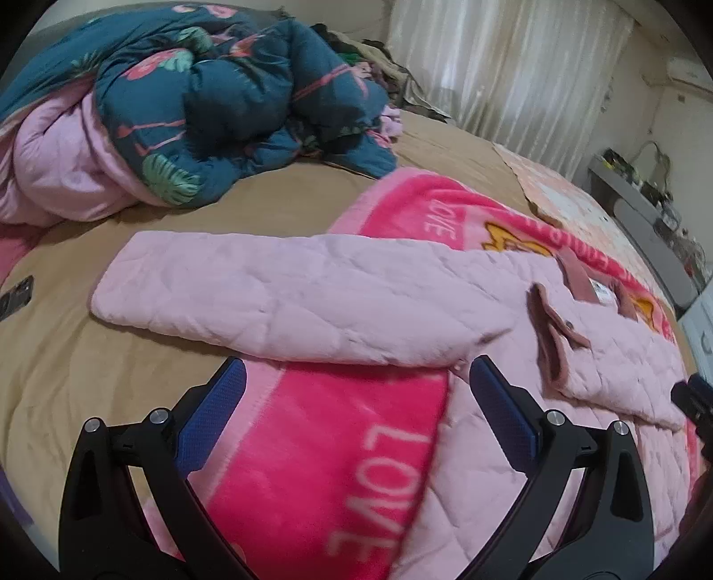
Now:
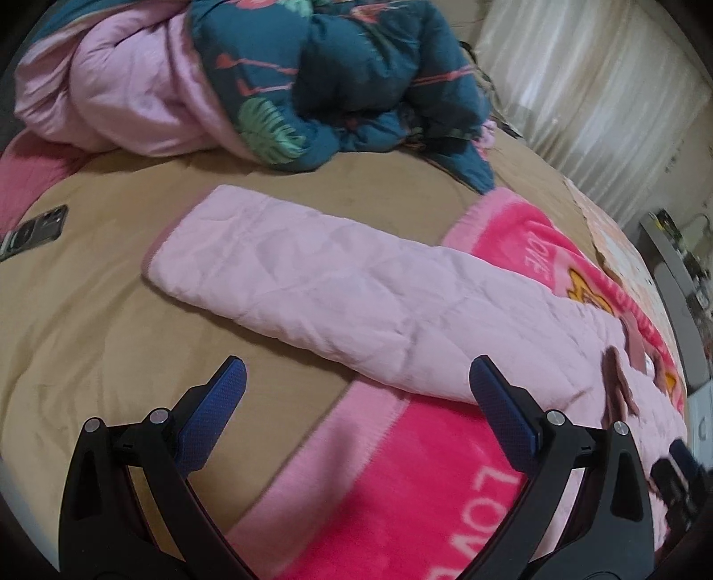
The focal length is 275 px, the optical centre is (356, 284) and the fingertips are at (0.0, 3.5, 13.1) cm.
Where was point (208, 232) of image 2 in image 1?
[128, 270]
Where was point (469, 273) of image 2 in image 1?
[340, 250]
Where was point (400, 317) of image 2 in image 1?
[265, 300]
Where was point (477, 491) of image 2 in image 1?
[369, 450]
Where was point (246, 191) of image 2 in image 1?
[155, 232]
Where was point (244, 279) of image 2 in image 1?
[149, 296]
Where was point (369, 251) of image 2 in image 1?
[246, 254]
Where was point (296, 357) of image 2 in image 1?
[197, 350]
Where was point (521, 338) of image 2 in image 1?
[395, 295]
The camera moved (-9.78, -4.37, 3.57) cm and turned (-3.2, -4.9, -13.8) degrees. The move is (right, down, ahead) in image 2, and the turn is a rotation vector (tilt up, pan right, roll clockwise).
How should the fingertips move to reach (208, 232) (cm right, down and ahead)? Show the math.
In image 1: (128, 270)
Lens distortion: too large to triangulate
Depth ≈ 22.8 cm
Right of the camera ≈ -13.8 cm
Down from the camera ≈ -4.8 cm
From the fingertips = (right, down, depth) − fingertips = (-13.8, -4.8, 22.8) − (0.0, 3.5, 13.1) = (-13.8, -8.3, 9.7) cm
Is that point where the fingertips would close? no
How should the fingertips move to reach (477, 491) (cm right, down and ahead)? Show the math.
In image 1: (369, 450)
Lens distortion: too large to triangulate
Depth ≈ 15.6 cm
Right of the camera ≈ 9.6 cm
Down from the camera ≈ 16.5 cm
From the fingertips = (right, down, depth) − fingertips = (9.6, 16.5, 15.6) − (0.0, 3.5, 13.1) = (9.6, 13.0, 2.5) cm
Is that point where the fingertips would close? no
